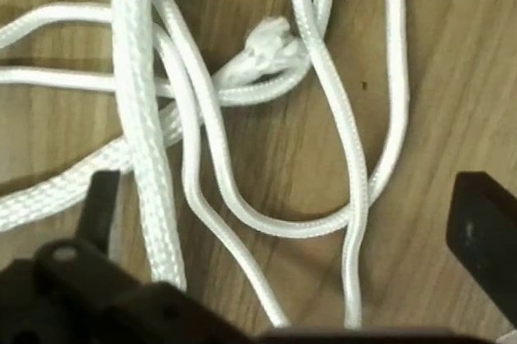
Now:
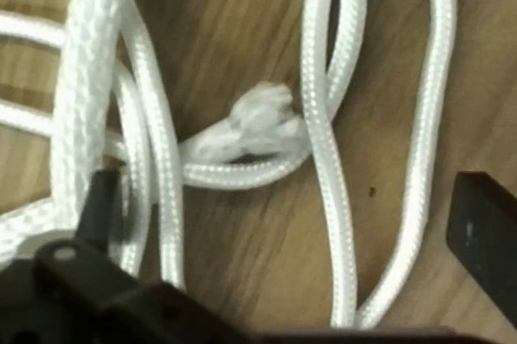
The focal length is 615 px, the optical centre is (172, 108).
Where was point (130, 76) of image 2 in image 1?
[165, 33]
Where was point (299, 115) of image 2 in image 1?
[297, 37]
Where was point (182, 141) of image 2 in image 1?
[213, 74]
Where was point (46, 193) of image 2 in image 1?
[118, 134]
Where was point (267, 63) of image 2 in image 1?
[266, 2]
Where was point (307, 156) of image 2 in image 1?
[310, 67]
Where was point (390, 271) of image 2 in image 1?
[388, 144]
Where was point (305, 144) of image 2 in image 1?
[306, 58]
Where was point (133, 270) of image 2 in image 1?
[194, 178]
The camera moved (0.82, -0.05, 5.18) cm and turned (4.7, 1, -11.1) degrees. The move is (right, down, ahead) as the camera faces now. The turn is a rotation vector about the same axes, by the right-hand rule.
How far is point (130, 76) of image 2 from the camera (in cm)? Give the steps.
Same point in image 1: (165, 33)
Lens distortion: small
With the camera's turn undone = (165, 33) rotated by (-4.7, -1, 11.1) degrees = (164, 83)
Parallax in x = 164 − 130 = 34 px
Pixels from centre = 164 − 172 = -8 px
Depth = (focal length × move right − pixels from centre × move ahead) ÷ parallax = (615 × 0.82 − (-8) × 5.18) ÷ 34 = (504.3 − (-41.44)) ÷ 34 = 545.74 ÷ 34 = 16.1 cm
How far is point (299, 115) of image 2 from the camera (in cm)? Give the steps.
Same point in image 1: (297, 37)
Lens distortion: small
With the camera's turn undone = (297, 37) rotated by (-4.7, -1, 11.1) degrees = (292, 112)
Parallax in x = 292 − 299 = -7 px, too small to triangulate
Depth by eye ≈ 17.1 cm
